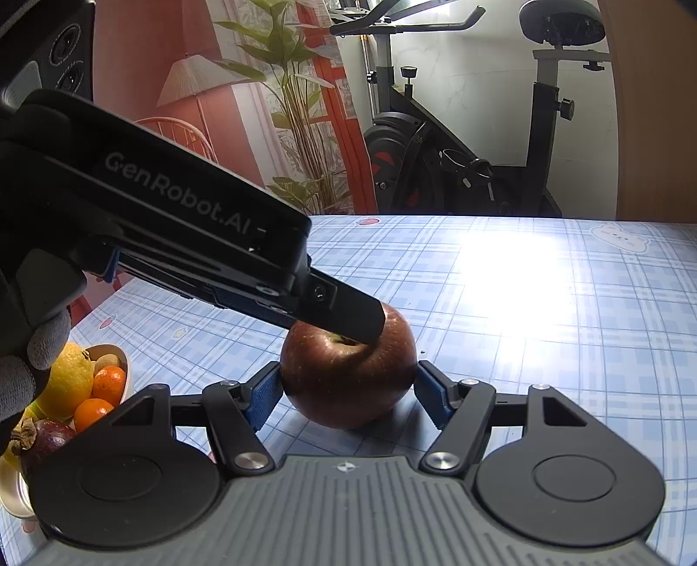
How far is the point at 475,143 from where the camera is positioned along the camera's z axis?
107.5cm

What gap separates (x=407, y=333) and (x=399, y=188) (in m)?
1.09

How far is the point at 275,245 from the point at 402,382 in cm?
8.1

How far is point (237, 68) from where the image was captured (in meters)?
0.74

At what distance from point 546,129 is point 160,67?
3.305 ft

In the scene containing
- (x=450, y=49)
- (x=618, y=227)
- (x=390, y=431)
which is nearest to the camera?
(x=390, y=431)

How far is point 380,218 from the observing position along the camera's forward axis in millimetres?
396

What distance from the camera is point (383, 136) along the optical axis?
106.4 centimetres

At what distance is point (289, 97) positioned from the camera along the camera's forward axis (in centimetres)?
86.1

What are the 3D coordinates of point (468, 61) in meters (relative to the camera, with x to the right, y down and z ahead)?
(0.441, -0.816, 0.902)

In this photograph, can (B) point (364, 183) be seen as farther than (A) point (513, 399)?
Yes

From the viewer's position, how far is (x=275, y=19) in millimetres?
727

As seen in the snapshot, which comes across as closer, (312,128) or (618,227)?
(618,227)

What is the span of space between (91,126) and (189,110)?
904mm

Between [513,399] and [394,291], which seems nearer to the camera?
[513,399]

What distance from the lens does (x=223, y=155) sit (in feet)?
2.72

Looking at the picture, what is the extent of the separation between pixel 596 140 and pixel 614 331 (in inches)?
36.53

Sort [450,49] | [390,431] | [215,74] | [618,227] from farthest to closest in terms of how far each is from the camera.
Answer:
[450,49]
[215,74]
[618,227]
[390,431]

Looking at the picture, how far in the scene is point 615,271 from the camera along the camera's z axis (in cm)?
19.1

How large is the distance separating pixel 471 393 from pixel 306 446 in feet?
0.34

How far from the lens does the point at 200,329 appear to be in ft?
0.91

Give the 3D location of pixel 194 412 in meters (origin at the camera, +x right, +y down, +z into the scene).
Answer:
(-0.044, 0.036, 0.083)

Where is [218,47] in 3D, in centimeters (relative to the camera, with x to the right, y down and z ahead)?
(-36.2, -68.8, 68.8)
